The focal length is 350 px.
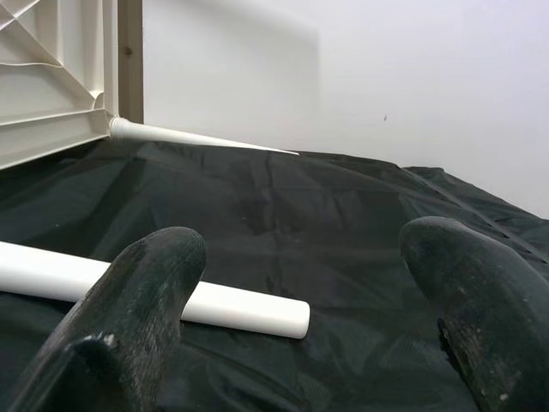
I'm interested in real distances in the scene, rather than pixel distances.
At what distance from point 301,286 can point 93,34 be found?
55.2 centimetres

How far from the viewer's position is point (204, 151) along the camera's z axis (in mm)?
580

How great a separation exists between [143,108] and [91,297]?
0.738m

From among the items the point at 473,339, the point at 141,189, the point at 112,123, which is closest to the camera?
the point at 473,339

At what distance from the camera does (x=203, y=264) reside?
0.326ft

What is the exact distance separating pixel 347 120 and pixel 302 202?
36.0 centimetres

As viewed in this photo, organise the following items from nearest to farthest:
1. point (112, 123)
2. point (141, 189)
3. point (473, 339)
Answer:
point (473, 339) < point (141, 189) < point (112, 123)

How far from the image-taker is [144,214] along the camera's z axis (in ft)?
1.226

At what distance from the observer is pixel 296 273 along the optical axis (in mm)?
343

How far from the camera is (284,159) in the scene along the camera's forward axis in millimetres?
597

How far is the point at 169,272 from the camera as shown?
7.4cm

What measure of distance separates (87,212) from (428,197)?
0.484 meters

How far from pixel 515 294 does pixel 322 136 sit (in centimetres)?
72.8

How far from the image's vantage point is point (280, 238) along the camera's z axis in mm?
397

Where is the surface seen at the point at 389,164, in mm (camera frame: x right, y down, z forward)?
(249, -82, 768)

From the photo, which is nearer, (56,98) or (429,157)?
(56,98)

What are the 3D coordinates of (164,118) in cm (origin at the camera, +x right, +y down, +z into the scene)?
(-23.1, -17.2, 72.9)

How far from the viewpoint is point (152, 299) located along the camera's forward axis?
0.217ft

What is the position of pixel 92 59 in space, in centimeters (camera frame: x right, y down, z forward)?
(-31.1, -24.1, 59.3)

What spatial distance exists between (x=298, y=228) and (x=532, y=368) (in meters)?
0.365

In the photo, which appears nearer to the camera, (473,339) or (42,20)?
(473,339)

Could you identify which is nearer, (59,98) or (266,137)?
(59,98)

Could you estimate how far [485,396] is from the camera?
65mm
